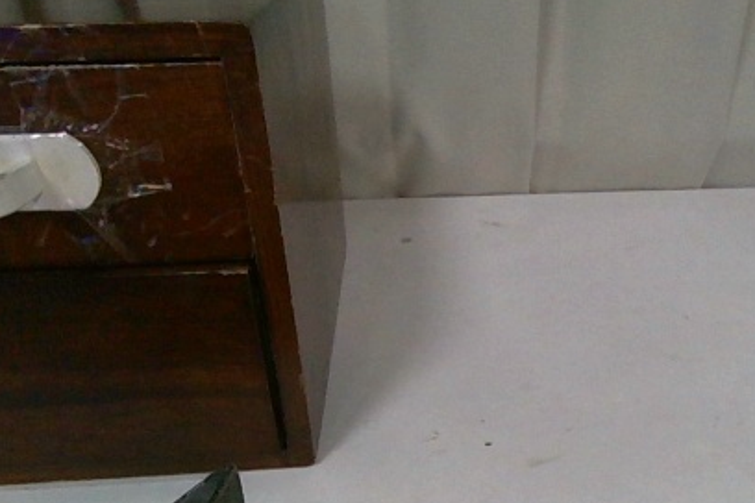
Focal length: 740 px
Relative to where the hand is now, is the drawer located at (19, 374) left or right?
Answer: left
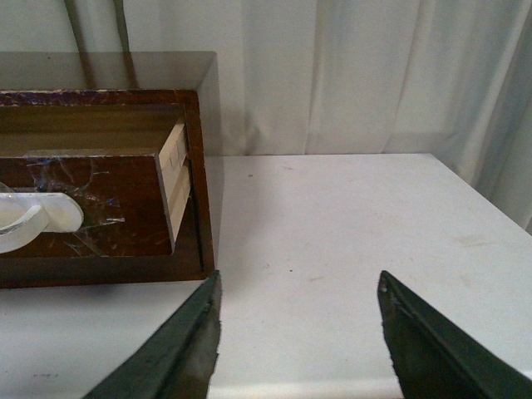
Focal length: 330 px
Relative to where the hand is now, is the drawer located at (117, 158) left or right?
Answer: left
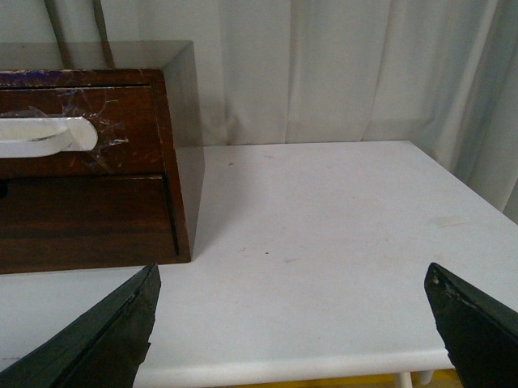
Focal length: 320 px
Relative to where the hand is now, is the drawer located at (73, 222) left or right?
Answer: left
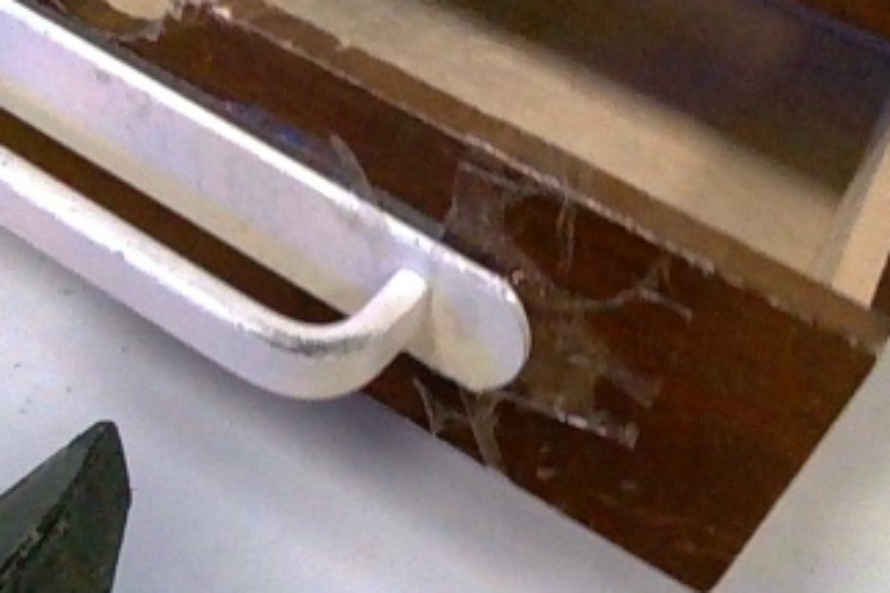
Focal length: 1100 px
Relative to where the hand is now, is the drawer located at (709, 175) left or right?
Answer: right
